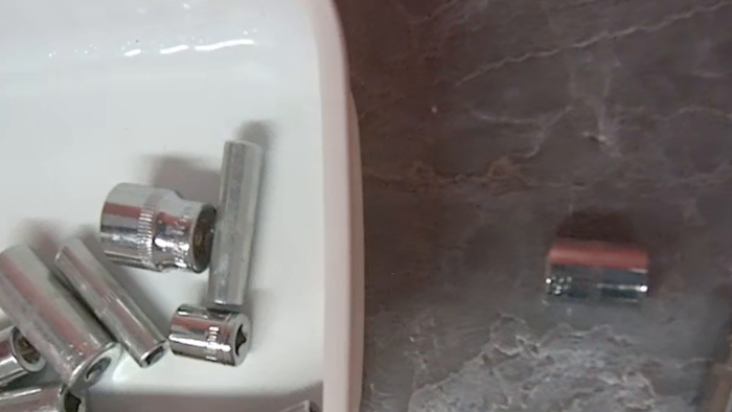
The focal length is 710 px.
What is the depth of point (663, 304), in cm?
19.2
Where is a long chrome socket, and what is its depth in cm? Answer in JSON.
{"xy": [79, 349], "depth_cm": 21.6}
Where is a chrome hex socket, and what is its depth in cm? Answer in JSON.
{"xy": [156, 231], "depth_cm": 20.4}
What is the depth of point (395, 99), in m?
0.211
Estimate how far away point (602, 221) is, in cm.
19.6
